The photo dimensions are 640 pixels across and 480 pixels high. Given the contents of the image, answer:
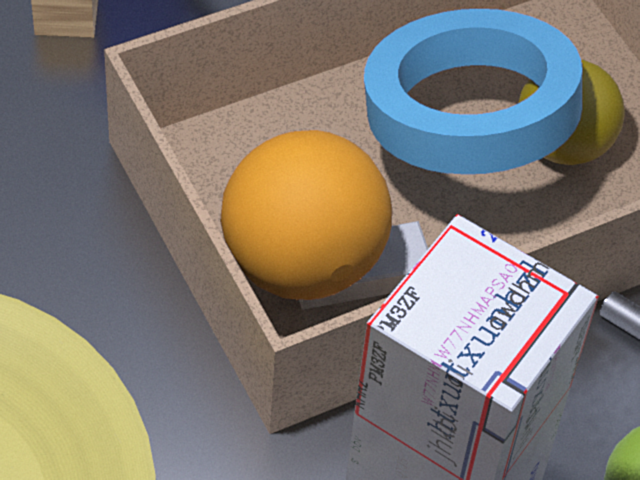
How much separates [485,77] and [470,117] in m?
0.134

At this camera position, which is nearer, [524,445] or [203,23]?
[524,445]

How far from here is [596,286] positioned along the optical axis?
98.4 centimetres

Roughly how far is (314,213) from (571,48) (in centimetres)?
17.9

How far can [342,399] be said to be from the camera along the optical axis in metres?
0.949

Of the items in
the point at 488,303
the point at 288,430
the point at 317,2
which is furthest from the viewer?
the point at 317,2

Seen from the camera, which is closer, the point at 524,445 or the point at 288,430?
the point at 524,445

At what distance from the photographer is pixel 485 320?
750 mm

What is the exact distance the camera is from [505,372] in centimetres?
73.6

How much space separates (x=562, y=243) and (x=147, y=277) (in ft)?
0.707

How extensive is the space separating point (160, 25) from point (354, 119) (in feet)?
0.420

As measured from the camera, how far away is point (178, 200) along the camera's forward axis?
0.947 m

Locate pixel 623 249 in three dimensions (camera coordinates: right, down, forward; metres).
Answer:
(0.152, 0.005, 0.965)

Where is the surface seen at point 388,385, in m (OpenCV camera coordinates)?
(0.027, 0.058, 0.770)

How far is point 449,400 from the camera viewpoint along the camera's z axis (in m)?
0.749

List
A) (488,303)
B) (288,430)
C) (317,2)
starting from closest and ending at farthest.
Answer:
(488,303)
(288,430)
(317,2)

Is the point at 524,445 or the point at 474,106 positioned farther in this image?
the point at 474,106

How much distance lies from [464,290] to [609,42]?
0.383m

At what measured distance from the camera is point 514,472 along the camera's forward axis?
0.805 meters

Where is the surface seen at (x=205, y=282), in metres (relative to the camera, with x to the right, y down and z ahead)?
(-0.057, 0.021, 0.954)

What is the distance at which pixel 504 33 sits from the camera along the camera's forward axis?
100.5cm

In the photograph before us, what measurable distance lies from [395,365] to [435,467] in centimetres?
6.0

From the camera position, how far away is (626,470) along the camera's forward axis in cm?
88.7
